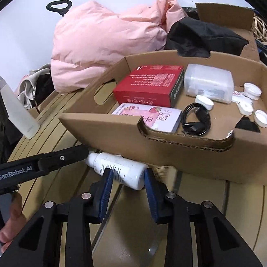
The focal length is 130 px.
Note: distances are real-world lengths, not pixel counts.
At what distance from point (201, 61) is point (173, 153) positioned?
0.666 ft

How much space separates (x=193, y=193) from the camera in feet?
0.341

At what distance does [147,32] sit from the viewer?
0.213 m

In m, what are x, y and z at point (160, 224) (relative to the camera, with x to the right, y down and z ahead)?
(0.026, 0.086, 0.094)

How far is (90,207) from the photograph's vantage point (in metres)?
0.066

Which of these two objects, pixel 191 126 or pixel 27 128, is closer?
pixel 191 126

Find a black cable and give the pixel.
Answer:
[196, 119]

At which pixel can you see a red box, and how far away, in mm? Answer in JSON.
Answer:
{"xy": [148, 82], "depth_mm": 188}

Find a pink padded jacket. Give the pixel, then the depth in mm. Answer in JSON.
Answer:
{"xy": [107, 39], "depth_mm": 217}

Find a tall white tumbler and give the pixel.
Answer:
[19,111]

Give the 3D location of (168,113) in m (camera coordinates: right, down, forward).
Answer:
(0.045, -0.026, 0.157)

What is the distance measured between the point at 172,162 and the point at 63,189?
0.152 meters

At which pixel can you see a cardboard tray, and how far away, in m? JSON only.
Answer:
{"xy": [202, 160], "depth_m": 0.089}

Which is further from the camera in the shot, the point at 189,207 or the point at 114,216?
the point at 114,216

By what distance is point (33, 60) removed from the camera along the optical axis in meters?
0.878

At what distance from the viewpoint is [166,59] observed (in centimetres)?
21.5

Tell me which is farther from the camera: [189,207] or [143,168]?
[143,168]

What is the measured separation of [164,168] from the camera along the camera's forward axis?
0.120 m

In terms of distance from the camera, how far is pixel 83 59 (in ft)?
0.851

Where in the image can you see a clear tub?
(208,82)

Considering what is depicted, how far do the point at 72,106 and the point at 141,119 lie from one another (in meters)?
0.120

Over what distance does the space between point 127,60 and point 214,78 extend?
0.612 feet

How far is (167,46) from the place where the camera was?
25.8 cm
